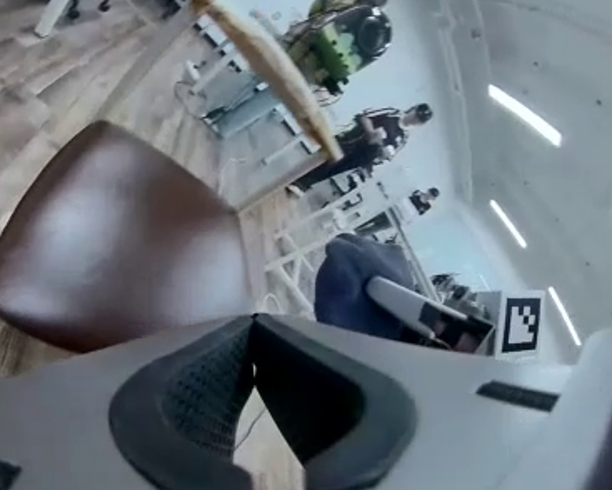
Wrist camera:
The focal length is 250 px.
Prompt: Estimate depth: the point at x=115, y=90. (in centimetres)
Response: Approximately 27 centimetres.

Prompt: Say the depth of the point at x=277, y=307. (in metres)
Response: 1.36 metres.

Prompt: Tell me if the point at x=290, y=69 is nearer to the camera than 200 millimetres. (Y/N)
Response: N

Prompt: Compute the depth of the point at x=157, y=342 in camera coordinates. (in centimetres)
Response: Its depth is about 8 centimetres.

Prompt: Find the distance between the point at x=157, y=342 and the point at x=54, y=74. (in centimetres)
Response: Roughly 118 centimetres.

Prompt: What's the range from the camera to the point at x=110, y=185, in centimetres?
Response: It's 27 centimetres away.

